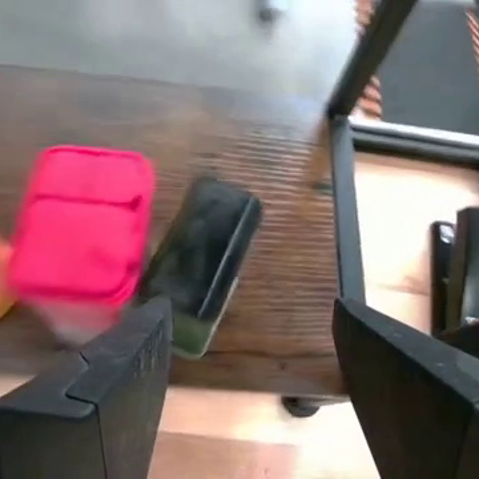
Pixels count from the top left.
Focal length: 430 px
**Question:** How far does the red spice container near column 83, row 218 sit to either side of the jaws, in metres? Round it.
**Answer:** left: 0.06 m

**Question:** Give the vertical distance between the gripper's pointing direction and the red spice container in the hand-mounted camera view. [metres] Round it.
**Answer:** up: 0.01 m

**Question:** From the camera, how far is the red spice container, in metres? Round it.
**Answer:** 0.16 m

